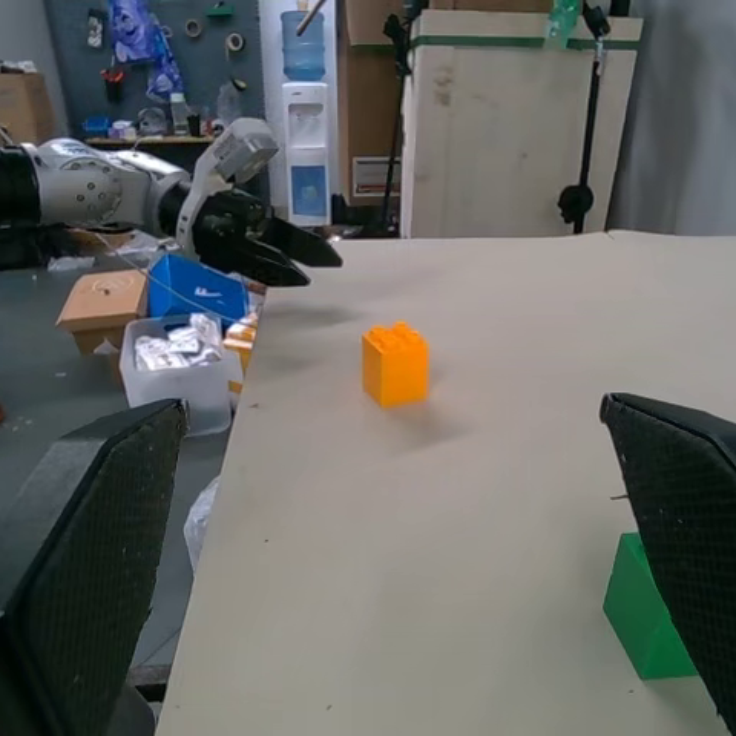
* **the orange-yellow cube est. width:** 4 centimeters
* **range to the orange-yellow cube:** 35 centimeters
